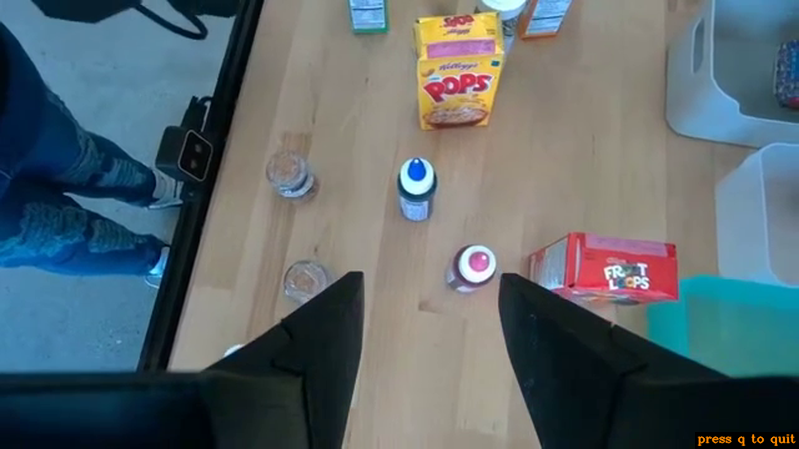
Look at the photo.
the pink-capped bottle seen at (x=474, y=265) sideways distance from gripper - Right: 48 mm
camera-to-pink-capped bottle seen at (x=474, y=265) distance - 306 mm
